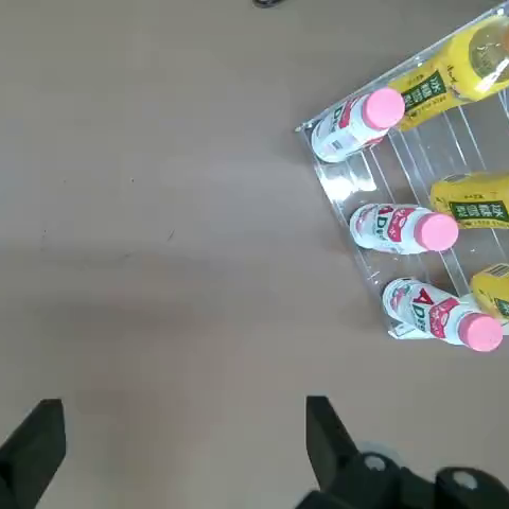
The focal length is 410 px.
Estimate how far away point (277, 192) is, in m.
0.609
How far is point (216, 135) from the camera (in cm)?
60.1
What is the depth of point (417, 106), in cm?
43.3
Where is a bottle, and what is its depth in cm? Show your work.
Position in the image: (414, 302)
Opposite edges: (434, 335), (451, 296)
Size in the image = sqrt((451 - 434)**2 + (335 - 296)**2) = 43 px
Actual size ~ 5.1 cm
Distance from the camera = focal length * actual size / size in the image = 410 * 5.1 / 43 = 48.6 cm
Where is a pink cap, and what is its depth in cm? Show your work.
Position in the image: (383, 110)
Opposite edges: (374, 91), (391, 127)
Size in the image = sqrt((391 - 374)**2 + (127 - 91)**2) = 40 px
Actual size ~ 3.9 cm
Distance from the camera = focal length * actual size / size in the image = 410 * 3.9 / 40 = 40.0 cm
